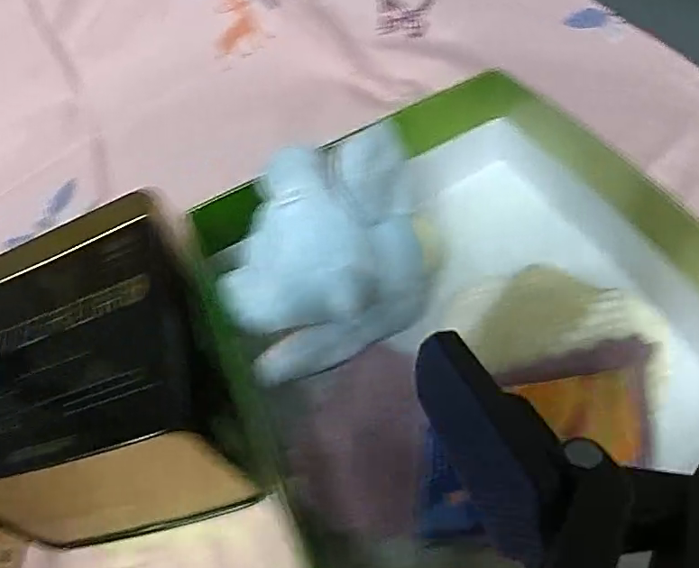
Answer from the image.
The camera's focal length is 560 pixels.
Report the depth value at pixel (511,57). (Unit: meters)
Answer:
Somewhere near 0.426 meters.
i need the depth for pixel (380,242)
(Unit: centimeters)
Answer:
Pixel (380,242) sits about 24.5 centimeters away.
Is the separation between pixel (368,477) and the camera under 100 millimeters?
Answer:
no
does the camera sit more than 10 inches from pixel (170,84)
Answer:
yes
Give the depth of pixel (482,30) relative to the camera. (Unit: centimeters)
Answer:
The camera is 44.5 centimeters from pixel (482,30).
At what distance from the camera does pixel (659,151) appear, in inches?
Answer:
Depth: 13.4 inches.
